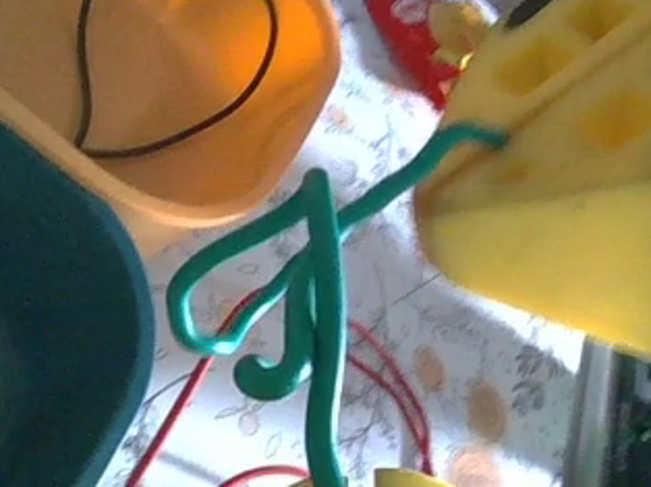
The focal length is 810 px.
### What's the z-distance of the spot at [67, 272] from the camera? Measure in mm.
227 mm

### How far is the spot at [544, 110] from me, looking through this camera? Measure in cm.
11.2 cm

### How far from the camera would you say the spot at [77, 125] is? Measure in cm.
30.1 cm

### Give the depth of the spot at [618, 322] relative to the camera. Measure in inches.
4.3 in

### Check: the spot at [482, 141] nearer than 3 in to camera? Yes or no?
No

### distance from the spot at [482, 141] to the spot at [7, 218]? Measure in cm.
15.9 cm

